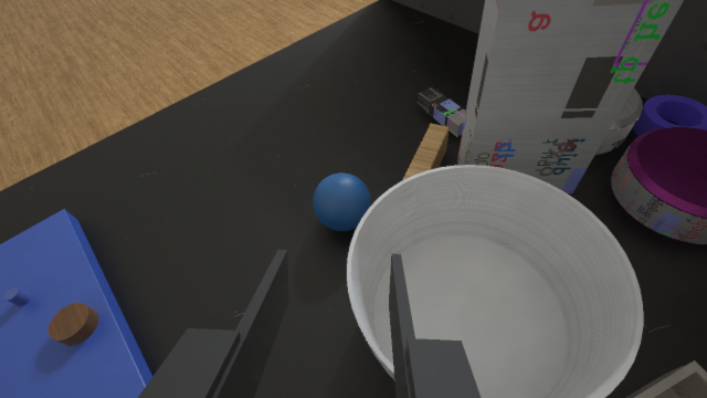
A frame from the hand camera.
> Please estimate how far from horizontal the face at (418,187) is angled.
~85°
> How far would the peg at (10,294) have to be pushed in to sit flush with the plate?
~11 mm
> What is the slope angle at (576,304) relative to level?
~81°
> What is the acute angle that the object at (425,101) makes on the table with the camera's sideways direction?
~59°
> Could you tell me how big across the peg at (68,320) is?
~24 mm
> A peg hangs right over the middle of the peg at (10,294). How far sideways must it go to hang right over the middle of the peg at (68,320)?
~54 mm
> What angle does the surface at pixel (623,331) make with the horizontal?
~85°
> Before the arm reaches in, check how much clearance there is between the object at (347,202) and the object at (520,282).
~26 mm
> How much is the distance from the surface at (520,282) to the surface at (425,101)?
~187 mm
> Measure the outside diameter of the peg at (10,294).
~8 mm
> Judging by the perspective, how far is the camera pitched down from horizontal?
~51°
